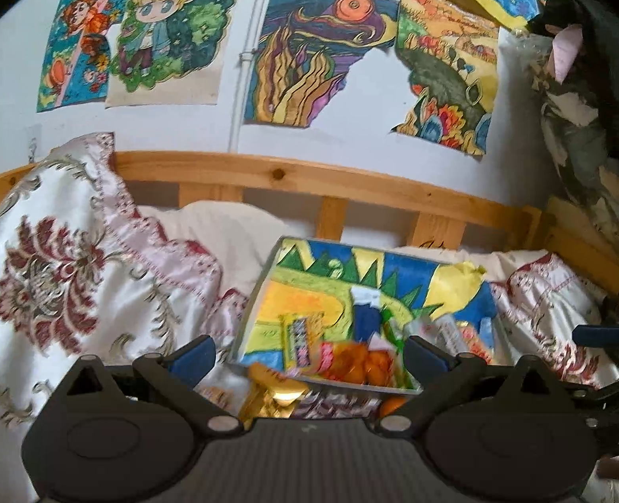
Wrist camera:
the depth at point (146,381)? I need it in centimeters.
~7 cm.
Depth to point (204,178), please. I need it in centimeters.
~49 cm.
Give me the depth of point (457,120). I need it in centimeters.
~54 cm.
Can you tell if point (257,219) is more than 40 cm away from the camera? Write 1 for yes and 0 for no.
1
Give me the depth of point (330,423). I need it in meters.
~0.06 m.
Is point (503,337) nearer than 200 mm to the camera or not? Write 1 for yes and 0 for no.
0
